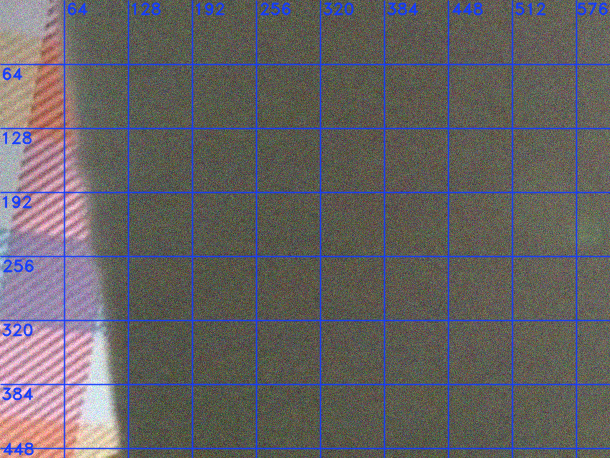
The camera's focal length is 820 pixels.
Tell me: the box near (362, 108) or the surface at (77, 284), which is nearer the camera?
The nearer one is the box near (362, 108).
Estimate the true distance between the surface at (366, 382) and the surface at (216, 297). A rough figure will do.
My estimate is 1 cm.
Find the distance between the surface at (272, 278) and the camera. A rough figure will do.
It's roughly 6 cm from the lens.
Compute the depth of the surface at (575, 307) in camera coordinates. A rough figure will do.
The surface at (575, 307) sits about 5 cm away.
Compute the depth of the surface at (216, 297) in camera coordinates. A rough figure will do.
Around 6 cm.
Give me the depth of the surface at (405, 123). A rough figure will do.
Looks like 5 cm.
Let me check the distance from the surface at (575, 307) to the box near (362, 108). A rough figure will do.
About 2 cm, straight-line.
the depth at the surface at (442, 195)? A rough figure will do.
Close to 5 cm.
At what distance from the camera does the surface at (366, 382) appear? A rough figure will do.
It's 6 cm away.
